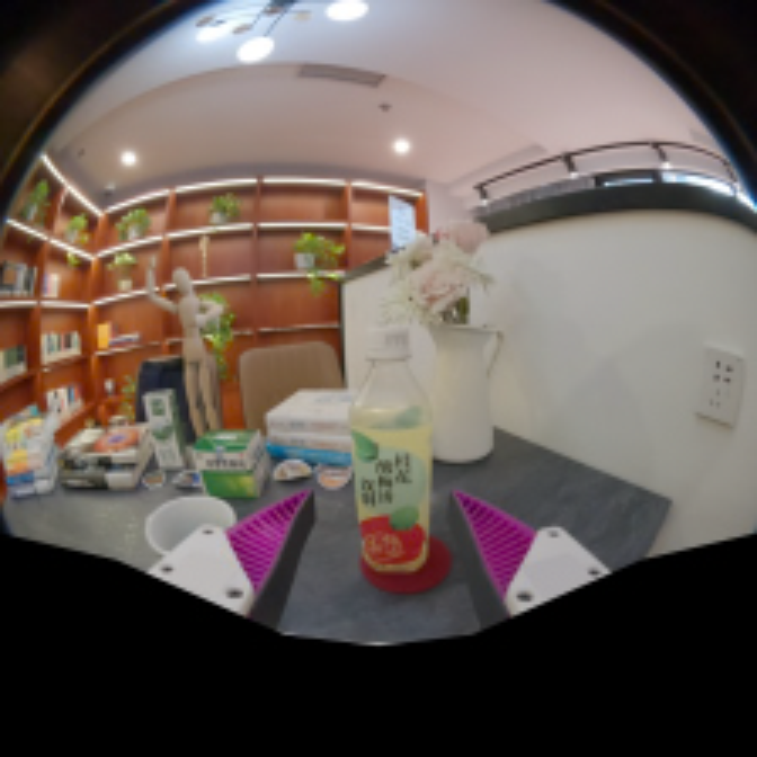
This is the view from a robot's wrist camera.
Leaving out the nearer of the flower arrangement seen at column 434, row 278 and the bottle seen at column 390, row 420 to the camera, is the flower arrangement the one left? yes
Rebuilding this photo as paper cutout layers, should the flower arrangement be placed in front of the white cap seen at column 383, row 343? no
